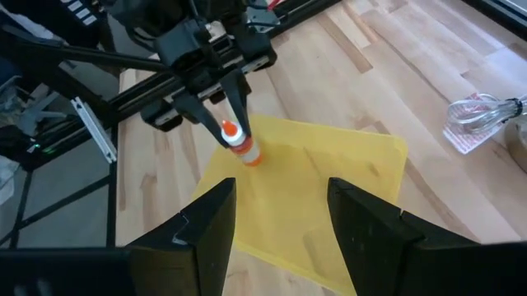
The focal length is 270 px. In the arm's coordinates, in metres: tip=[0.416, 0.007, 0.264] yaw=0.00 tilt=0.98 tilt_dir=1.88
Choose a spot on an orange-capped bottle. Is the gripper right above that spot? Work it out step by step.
Orange-capped bottle: pixel (244, 147)
Going straight down, the gripper lands at: (363, 271)
Offset right in the picture ≈ -0.106 m
Offset up in the picture ≈ 0.135 m
Picture right, in the arm's axes = (cos(yaw), sin(yaw)) = (cos(0.00), sin(0.00)) = (1.000, 0.000)
Picture up, in the arm's axes = (-sin(yaw), cos(yaw)) = (0.000, 1.000)
Move = offset right · picture right + offset up · picture up = -0.106 · (1.000, 0.000) + 0.135 · (0.000, 1.000) = (-0.106, 0.135) m
Goal = tip + move = (0.416, 0.007) + (-0.106, 0.135) = (0.310, 0.142) m
Length of the move = √((-0.106)² + 0.135²) = 0.172 m
Lined up (within 0.02 m)? 0.172 ≥ 0.02, so no
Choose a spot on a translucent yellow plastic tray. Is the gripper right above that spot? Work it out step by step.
Translucent yellow plastic tray: pixel (314, 152)
Going straight down, the gripper lands at: (363, 271)
Offset right in the picture ≈ -0.042 m
Offset up in the picture ≈ 0.170 m
Picture right, in the arm's axes = (cos(yaw), sin(yaw)) = (cos(0.00), sin(0.00)) = (1.000, 0.000)
Picture up, in the arm's axes = (-sin(yaw), cos(yaw)) = (0.000, 1.000)
Move = offset right · picture right + offset up · picture up = -0.042 · (1.000, 0.000) + 0.170 · (0.000, 1.000) = (-0.042, 0.170) m
Goal = tip + move = (0.416, 0.007) + (-0.042, 0.170) = (0.374, 0.177) m
Length of the move = √((-0.042)² + 0.170²) = 0.175 m
Lined up (within 0.02 m)? 0.175 ≥ 0.02, so no
